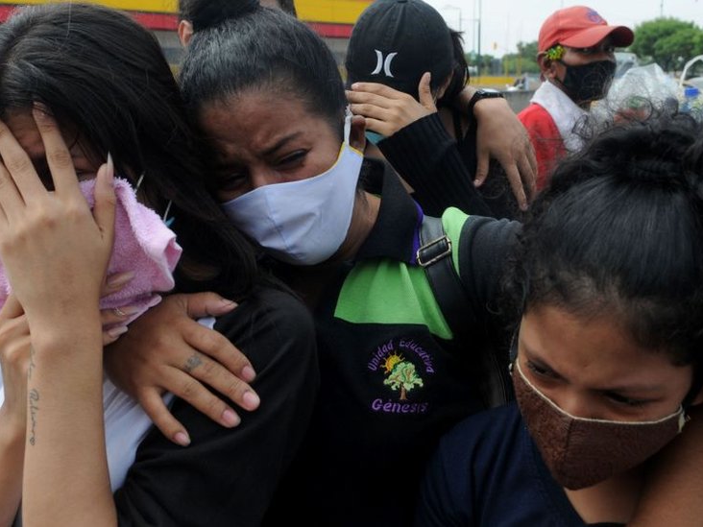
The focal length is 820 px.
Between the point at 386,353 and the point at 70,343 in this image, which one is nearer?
the point at 70,343

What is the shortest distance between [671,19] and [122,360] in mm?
87259

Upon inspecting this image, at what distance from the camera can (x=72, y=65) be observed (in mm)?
1436

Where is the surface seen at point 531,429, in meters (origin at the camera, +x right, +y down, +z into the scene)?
(0.31, 0.29, 1.43)

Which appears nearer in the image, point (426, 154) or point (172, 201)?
point (172, 201)

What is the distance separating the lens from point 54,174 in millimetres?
1396

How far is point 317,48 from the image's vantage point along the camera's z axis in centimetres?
177

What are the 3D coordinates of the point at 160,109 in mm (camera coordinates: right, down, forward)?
(-352, -283, 1520)

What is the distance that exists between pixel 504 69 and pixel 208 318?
59.5 meters

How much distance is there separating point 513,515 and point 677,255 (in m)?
0.55

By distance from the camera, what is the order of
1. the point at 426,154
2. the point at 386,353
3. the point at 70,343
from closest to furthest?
1. the point at 70,343
2. the point at 386,353
3. the point at 426,154

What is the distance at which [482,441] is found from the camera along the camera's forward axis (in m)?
1.58

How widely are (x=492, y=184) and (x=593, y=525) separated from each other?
127 cm

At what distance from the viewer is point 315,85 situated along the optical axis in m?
1.72

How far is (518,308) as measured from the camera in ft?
4.86

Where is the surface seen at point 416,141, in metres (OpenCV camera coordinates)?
(0.17, -0.32, 2.18)

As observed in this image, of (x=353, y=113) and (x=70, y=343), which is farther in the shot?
(x=353, y=113)

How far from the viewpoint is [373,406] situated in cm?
157

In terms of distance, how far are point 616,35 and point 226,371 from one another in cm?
296

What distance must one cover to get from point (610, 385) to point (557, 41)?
2795 millimetres

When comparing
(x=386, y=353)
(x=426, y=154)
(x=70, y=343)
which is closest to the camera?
(x=70, y=343)

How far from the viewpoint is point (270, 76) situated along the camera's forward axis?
1.64 metres

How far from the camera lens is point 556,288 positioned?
53.8 inches
